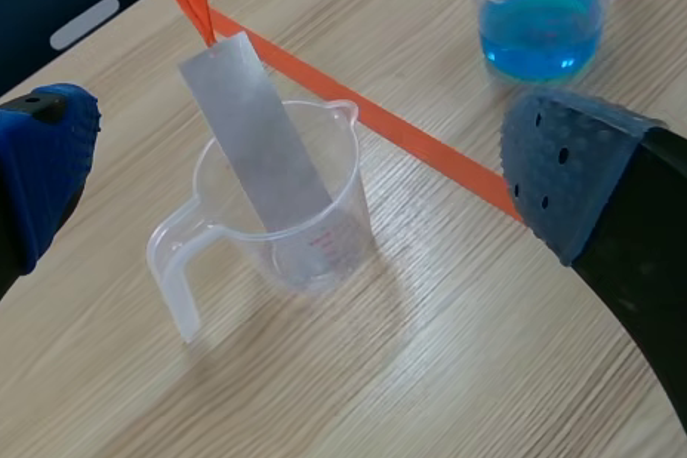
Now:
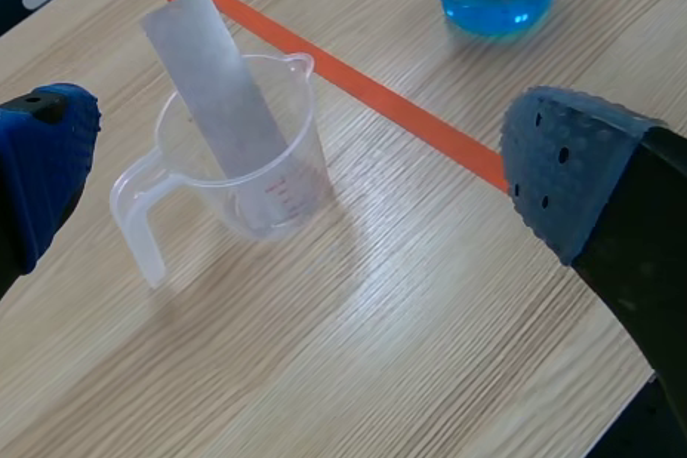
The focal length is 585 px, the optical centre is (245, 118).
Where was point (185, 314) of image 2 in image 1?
[221, 372]
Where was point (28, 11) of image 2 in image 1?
[56, 51]
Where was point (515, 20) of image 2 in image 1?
[561, 64]
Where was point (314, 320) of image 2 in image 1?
[359, 382]
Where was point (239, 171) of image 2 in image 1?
[279, 222]
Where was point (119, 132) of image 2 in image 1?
[150, 177]
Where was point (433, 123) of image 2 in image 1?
[477, 172]
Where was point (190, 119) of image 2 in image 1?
[228, 167]
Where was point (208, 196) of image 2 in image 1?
[249, 249]
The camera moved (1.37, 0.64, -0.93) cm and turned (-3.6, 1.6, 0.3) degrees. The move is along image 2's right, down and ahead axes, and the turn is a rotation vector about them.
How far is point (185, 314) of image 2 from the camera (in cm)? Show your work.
Same point in image 1: (221, 372)
Lens distortion: small
Without the rotation = (221, 372) rotated by (3.6, -1.6, -0.3) degrees = (207, 330)
Parallax in x = 207 - 185 = 22 px
Pixels from centre = 207 - 245 = -38 px
Depth = (focal length * move right - pixels from centre * move ahead) / parallax = (585 * 1.37 - (-38) * (-0.93)) / 22 = (801.45 - 35.34) / 22 = 766.11 / 22 = 34.8 cm
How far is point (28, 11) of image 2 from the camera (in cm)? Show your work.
Same point in image 1: (56, 51)
Lens distortion: small
Without the rotation = (56, 51) rotated by (3.6, -1.6, -0.3) degrees = (35, 14)
Parallax in x = 35 - 28 = 7 px, too small to triangulate
Estimated depth ≈ 78.9 cm
